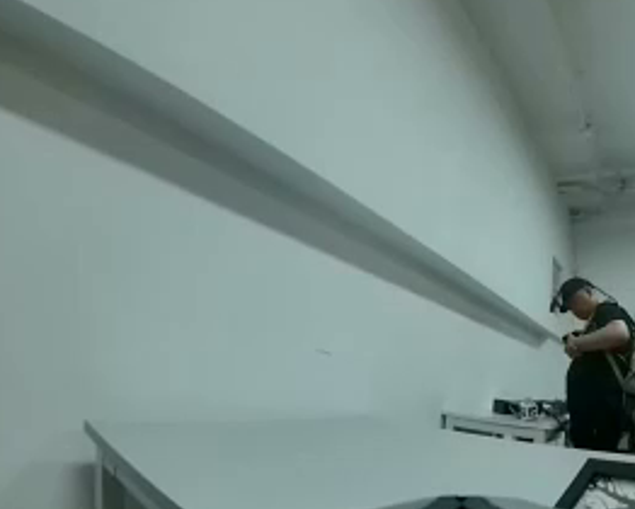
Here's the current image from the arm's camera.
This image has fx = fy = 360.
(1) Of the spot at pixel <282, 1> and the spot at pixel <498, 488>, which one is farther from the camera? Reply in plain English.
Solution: Between the spot at pixel <498, 488> and the spot at pixel <282, 1>, the object deeper in the scene is the spot at pixel <282, 1>.
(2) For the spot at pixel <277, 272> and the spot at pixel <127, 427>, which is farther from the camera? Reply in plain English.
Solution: Of the spot at pixel <277, 272> and the spot at pixel <127, 427>, the one sitting further away is the spot at pixel <277, 272>.
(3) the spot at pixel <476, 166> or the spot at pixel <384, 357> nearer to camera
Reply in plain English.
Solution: Comparing the spot at pixel <476, 166> and the spot at pixel <384, 357>, the smaller distance from the camera belongs to the spot at pixel <384, 357>.
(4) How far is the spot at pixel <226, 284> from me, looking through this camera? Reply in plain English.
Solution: Along the camera's viewing axis, the spot at pixel <226, 284> is 1044 millimeters out.
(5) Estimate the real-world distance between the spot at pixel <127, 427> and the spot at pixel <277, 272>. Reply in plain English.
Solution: The spot at pixel <277, 272> lies at a distance from the spot at pixel <127, 427> of about 587 millimeters.
